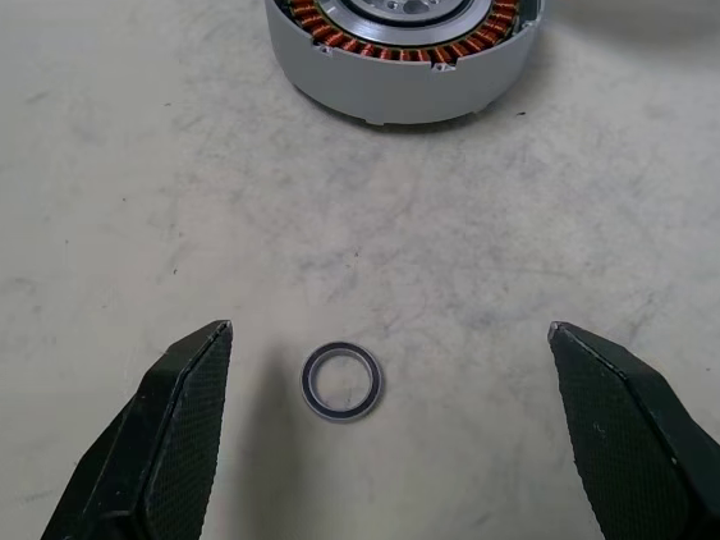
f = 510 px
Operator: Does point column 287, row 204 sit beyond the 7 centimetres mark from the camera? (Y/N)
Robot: Y
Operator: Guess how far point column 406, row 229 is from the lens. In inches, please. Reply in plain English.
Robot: Looking through the camera, point column 406, row 229 is about 5.6 inches away.
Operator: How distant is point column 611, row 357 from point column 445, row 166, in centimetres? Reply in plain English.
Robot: The distance from point column 445, row 166 to point column 611, row 357 is 8.3 centimetres.
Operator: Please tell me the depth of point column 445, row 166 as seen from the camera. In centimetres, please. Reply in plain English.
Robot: From the viewpoint of this photo, point column 445, row 166 is 15.3 centimetres away.
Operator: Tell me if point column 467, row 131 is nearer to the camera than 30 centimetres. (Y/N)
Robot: Y
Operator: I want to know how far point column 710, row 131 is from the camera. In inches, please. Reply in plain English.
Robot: From the viewpoint of this photo, point column 710, row 131 is 6.5 inches away.
